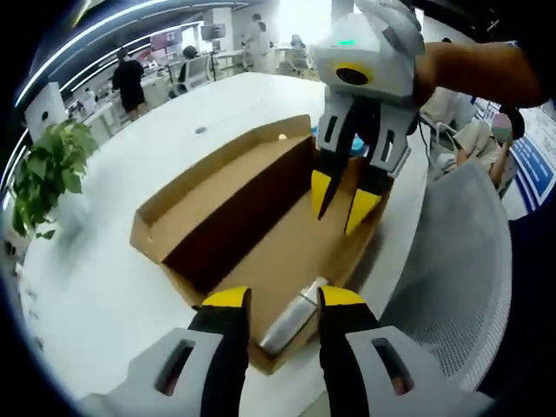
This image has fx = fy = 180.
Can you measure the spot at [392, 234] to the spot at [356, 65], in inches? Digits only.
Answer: 11
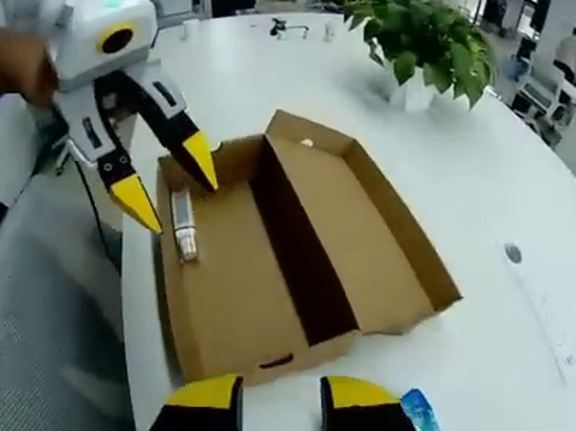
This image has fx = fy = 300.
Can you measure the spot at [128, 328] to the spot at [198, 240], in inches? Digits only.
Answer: 6
